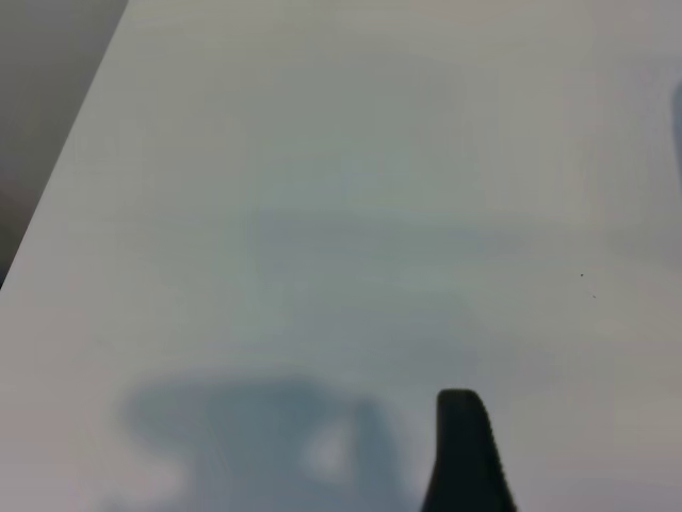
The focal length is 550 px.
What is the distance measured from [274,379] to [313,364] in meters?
0.022

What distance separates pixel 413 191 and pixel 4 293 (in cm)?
25.1

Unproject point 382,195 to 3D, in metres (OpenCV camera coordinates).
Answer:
(0.022, -0.030, 0.356)

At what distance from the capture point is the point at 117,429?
0.281m

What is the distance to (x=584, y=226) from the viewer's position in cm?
34.4

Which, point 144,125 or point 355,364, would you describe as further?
point 144,125

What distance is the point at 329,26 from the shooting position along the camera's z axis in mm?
441

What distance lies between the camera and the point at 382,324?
12.19 inches

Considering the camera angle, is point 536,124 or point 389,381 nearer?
point 389,381

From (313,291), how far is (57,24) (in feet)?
1.427

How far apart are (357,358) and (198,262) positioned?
0.112 meters

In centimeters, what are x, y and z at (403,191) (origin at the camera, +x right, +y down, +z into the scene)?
(3.6, -3.3, 35.7)

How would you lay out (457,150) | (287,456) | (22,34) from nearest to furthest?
(287,456) < (457,150) < (22,34)

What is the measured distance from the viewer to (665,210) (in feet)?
1.154

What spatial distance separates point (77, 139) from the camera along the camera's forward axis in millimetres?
380

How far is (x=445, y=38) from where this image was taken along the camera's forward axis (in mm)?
434

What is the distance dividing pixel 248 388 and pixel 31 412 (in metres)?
0.111

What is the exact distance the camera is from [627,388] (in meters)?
0.292

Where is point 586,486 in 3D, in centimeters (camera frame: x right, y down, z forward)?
(11.5, 11.8, 26.6)

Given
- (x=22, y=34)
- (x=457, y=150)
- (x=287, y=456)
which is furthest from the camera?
(x=22, y=34)

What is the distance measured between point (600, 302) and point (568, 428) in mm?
78

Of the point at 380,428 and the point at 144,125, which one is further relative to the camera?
the point at 144,125

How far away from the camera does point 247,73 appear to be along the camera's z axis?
1.355ft
